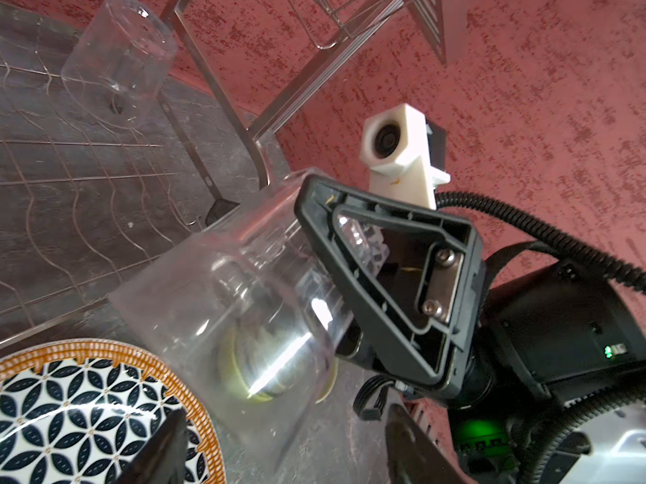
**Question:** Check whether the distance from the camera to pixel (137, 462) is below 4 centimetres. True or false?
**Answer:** False

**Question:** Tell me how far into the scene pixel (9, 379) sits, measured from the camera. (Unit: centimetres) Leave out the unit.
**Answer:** 16.8

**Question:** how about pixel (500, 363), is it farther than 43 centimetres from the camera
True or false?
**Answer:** False

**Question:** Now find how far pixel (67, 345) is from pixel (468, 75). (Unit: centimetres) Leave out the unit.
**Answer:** 73.2

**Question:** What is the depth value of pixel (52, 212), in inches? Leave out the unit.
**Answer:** 10.6

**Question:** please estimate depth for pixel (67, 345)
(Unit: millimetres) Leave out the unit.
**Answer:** 193

